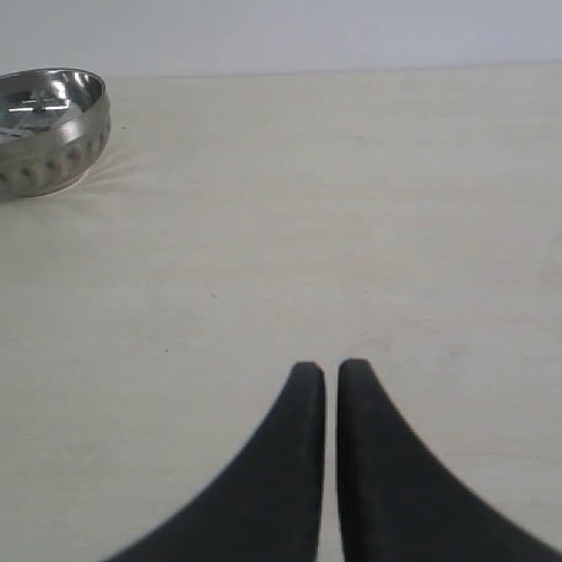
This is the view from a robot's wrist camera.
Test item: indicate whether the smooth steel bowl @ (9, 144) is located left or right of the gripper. left
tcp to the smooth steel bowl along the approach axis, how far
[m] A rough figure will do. 0.32
